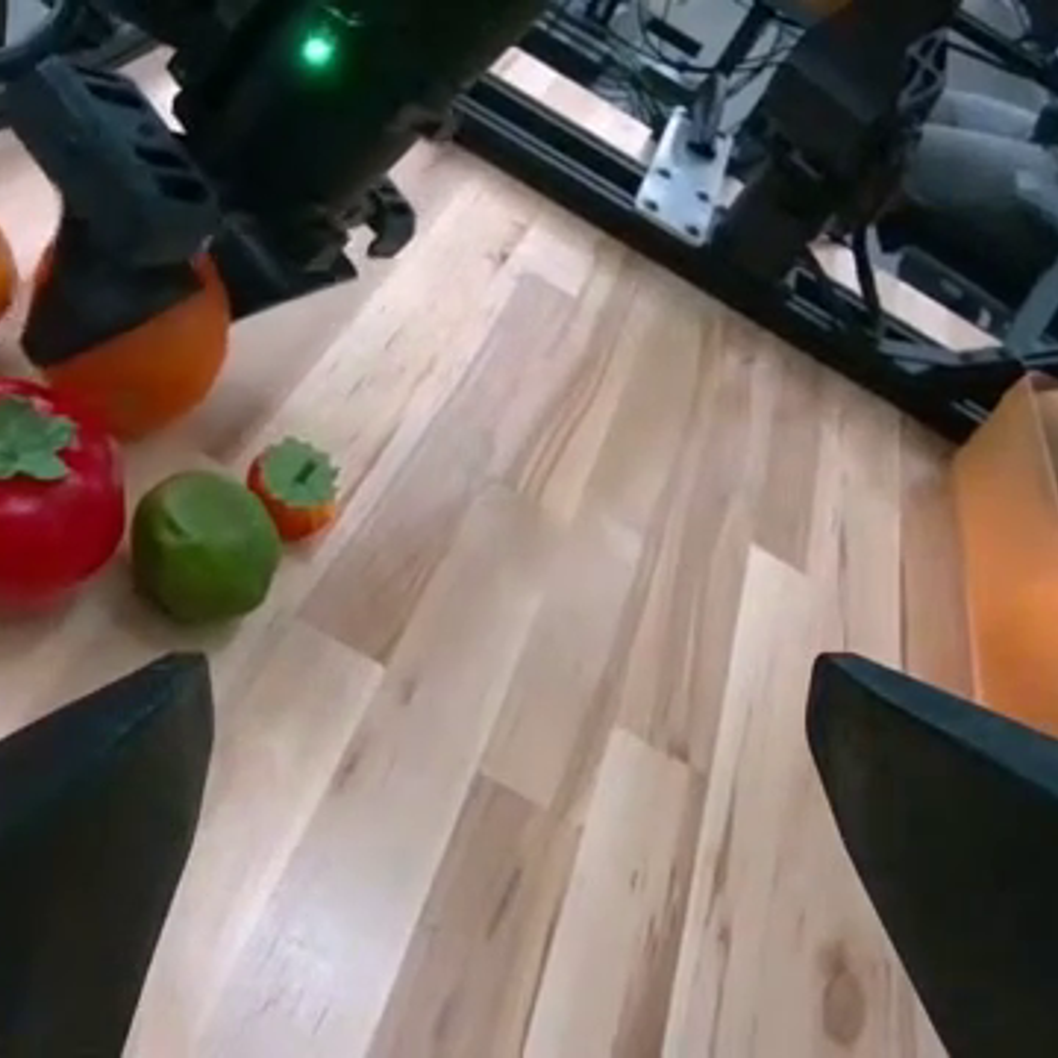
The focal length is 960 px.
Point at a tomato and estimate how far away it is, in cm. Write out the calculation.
Location: (1, 480)
Endpoints: (2, 380), (2, 609)
Span in the image = 609 - 380 = 229 px
True span ~ 6.6 cm
Distance = focal length * true span / span in the image = 960 * 6.6 / 229 = 27.7 cm
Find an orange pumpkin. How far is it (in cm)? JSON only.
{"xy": [145, 377], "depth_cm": 32.3}
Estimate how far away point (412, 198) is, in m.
0.54
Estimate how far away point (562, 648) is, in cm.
38.3
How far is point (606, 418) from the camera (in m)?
0.49
